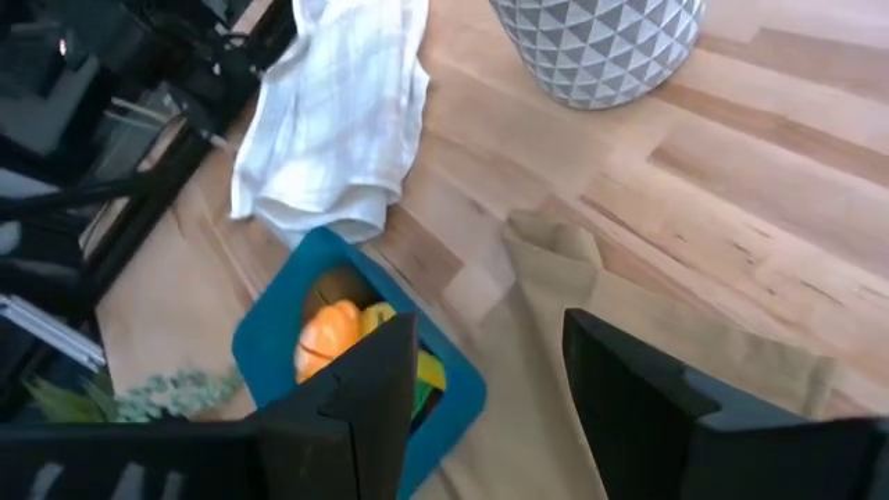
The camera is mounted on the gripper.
[request] Give the two-axis move, ignoring depth, that centers the gripper on the white patterned pot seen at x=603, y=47.
[reply] 8.1 cm right and 7.5 cm up in the tool frame.
